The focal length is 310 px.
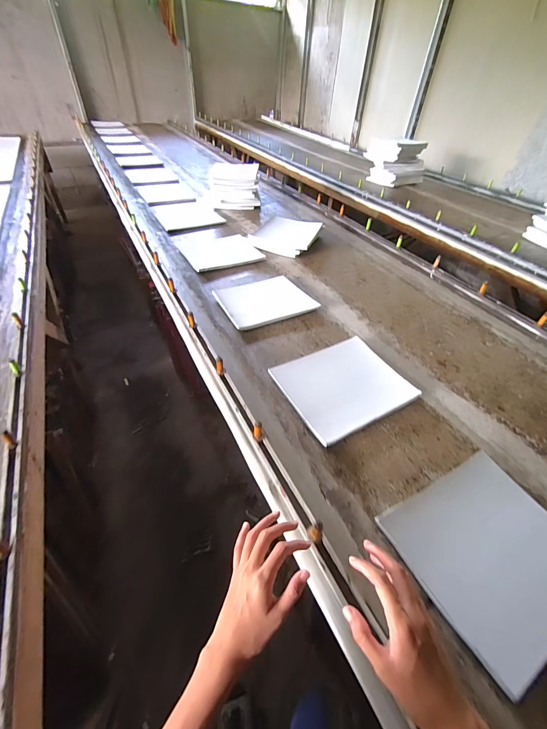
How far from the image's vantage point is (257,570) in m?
0.35

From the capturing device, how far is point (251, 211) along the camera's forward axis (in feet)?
5.08

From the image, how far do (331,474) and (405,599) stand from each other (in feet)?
0.84

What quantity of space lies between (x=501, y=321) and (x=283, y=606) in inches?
38.72

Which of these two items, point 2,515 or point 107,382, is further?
point 107,382

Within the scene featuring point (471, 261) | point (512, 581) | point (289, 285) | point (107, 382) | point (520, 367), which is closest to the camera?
point (512, 581)

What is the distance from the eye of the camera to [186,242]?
1.25 meters

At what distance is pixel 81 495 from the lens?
1.20 m

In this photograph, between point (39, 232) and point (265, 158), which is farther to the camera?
point (265, 158)

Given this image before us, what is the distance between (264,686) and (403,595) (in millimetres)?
1033

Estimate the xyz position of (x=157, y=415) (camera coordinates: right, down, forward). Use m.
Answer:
(-0.611, 0.270, 1.616)

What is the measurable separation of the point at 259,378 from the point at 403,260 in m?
0.83

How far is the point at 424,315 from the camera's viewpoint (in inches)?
37.01

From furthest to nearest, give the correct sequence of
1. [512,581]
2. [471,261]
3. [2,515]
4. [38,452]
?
[471,261]
[38,452]
[2,515]
[512,581]

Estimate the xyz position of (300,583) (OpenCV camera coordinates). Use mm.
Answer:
(30, 245, 344)

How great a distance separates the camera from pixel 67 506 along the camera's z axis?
3.669 ft

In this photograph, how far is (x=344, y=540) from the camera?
18.58 inches

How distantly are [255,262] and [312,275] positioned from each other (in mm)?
225

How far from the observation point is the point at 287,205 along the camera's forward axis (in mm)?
1616

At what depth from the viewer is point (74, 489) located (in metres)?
1.15

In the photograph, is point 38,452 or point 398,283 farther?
point 398,283

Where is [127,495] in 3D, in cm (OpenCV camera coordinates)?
(-58.6, 52.7, 123.5)

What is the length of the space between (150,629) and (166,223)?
1.61m
